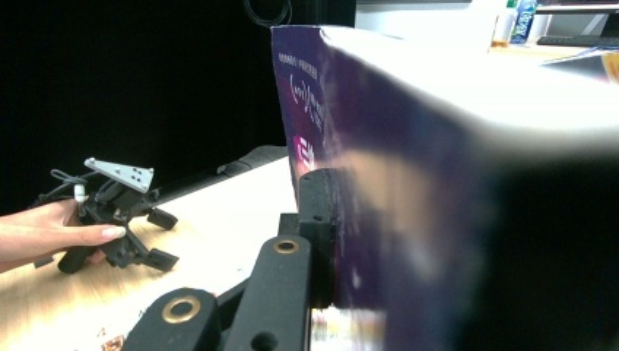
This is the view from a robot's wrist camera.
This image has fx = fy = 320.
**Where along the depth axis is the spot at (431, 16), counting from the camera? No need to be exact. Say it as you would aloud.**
one hundred forty-two centimetres

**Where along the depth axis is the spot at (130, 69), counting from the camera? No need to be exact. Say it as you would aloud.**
one hundred twenty-two centimetres

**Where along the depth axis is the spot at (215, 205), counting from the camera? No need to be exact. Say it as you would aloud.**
fifty-six centimetres

